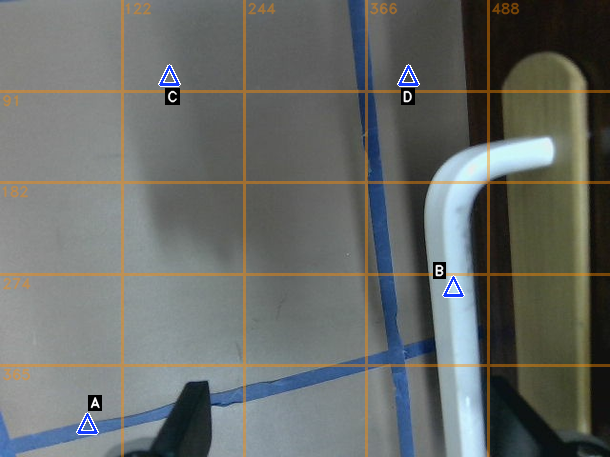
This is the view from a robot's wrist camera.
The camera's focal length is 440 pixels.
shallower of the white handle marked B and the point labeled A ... white handle marked B
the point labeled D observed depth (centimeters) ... 26.2
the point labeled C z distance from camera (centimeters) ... 23.6
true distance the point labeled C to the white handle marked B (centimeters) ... 18.0
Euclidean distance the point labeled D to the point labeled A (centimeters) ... 28.1
